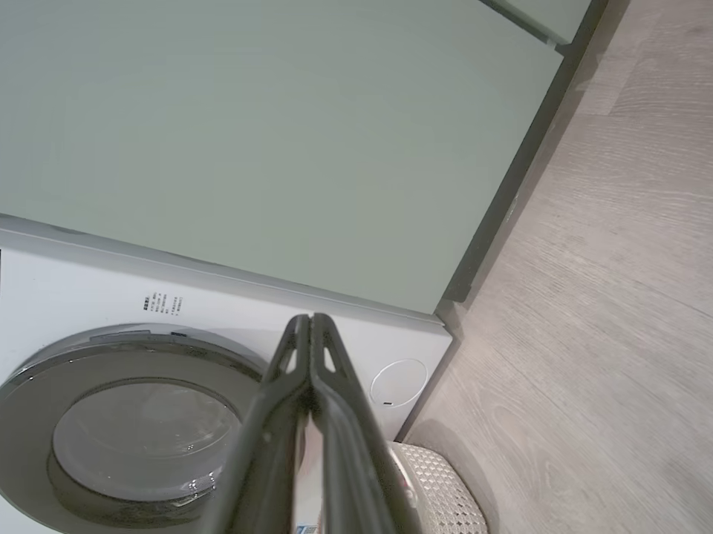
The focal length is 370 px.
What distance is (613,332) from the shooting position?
483 mm

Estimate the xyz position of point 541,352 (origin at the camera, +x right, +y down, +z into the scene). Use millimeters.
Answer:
(270, 128, 562)

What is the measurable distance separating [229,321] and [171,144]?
247 mm

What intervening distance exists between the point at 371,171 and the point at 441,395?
1.480 ft

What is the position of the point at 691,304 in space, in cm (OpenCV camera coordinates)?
(35.8, 4.1, 42.1)

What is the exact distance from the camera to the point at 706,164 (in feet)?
1.47

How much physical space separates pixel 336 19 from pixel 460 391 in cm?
60.3

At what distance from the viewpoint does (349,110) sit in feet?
1.58

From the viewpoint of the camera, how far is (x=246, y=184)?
0.47 m

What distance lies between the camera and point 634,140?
53.1 centimetres

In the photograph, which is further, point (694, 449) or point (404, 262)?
point (404, 262)

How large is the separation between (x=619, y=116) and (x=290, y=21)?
18.23 inches

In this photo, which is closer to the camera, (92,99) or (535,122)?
(92,99)

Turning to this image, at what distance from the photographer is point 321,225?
52.5cm

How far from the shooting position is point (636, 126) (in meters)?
0.53

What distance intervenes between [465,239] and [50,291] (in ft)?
1.98

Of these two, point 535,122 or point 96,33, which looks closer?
point 96,33

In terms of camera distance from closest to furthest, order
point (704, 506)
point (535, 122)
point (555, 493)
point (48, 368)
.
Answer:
point (704, 506)
point (48, 368)
point (555, 493)
point (535, 122)

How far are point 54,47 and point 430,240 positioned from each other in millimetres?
528

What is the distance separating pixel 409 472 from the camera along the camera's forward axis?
0.57 meters

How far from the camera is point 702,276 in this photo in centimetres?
42.0

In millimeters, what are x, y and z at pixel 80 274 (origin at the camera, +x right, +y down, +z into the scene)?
(-351, 8, 424)

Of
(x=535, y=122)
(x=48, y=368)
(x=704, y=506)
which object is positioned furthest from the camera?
(x=535, y=122)
